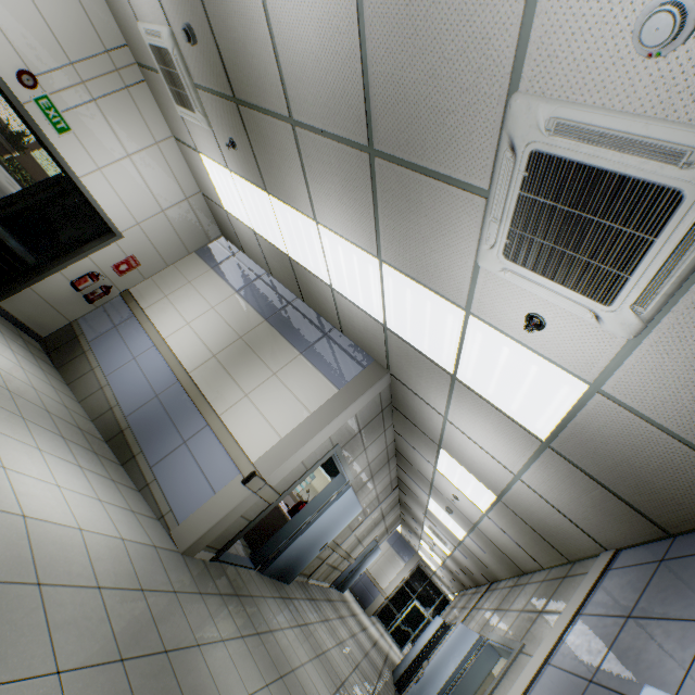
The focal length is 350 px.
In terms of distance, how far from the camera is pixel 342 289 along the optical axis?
439 cm

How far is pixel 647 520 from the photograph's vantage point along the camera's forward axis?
2.68 metres

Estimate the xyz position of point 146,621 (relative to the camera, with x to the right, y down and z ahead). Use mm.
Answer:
(-1513, 2059, 2609)

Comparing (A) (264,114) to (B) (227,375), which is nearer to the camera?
(A) (264,114)

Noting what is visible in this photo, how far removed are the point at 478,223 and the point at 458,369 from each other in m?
1.63

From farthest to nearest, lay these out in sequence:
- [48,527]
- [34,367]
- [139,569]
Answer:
[34,367]
[139,569]
[48,527]

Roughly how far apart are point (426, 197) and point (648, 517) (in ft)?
9.66

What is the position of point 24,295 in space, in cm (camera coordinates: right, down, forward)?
(-537, -86, 578)

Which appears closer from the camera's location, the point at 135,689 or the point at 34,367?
the point at 135,689

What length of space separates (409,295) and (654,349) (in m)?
1.86

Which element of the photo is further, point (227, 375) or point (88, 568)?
point (227, 375)

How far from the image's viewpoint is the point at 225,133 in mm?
4227

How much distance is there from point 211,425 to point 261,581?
9.56 ft

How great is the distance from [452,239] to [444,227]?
10cm

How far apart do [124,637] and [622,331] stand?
361 cm

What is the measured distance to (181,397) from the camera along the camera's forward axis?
5.13 meters

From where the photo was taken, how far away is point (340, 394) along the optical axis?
4770 mm

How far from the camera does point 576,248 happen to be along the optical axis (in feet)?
5.76

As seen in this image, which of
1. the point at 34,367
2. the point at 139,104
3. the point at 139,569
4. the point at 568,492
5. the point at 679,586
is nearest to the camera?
the point at 679,586

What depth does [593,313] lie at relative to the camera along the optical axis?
1902 millimetres

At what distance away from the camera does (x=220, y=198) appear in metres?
5.95

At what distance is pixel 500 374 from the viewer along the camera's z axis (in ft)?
9.75

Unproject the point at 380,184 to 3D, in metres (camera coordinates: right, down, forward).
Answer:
(0.25, -1.25, 2.66)
